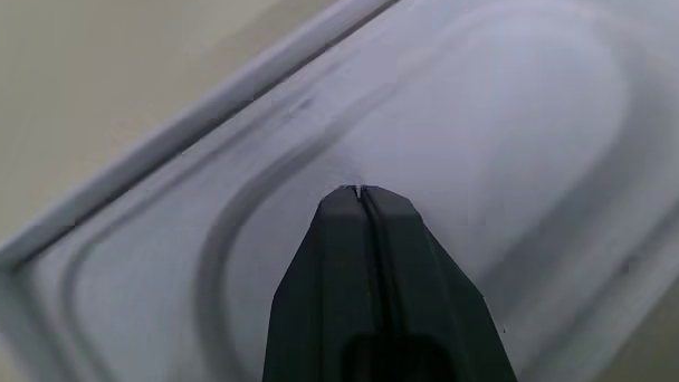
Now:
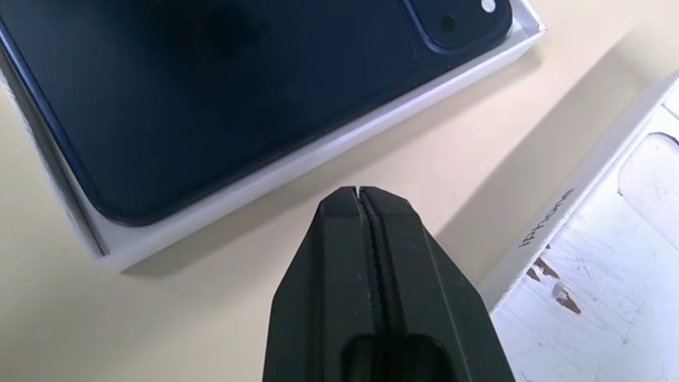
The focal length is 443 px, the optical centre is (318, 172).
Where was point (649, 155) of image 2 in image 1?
out of view
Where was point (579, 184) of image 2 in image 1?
out of view
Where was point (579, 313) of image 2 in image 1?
out of view
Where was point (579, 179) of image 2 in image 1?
out of view
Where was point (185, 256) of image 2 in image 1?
out of view
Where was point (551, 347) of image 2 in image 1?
out of view
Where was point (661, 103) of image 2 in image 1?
out of view
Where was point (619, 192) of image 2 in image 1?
out of view
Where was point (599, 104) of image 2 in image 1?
out of view
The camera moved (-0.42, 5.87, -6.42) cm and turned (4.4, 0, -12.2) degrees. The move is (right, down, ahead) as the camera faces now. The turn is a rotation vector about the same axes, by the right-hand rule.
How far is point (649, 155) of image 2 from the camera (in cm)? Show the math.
Match in image 1: out of view, so can't triangulate
Depth ~ 16.3 cm
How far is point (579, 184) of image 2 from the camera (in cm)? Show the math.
Match in image 1: out of view, so can't triangulate
Depth ~ 15.5 cm
